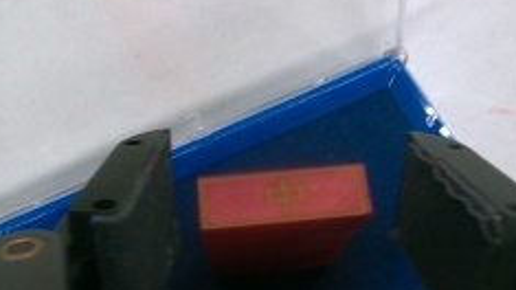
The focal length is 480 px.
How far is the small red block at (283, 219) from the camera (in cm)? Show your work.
Actual size ≈ 3.4 cm
Endpoints: (199, 226), (372, 212)
Apparent size = sqrt((372 - 199)^2 + (226 - 212)^2) = 174 px
Distance = focal length * actual size / apparent size = 480 * 3.4 / 174 = 9.4 cm
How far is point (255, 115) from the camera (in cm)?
14.1
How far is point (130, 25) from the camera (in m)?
0.173
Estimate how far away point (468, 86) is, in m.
0.167
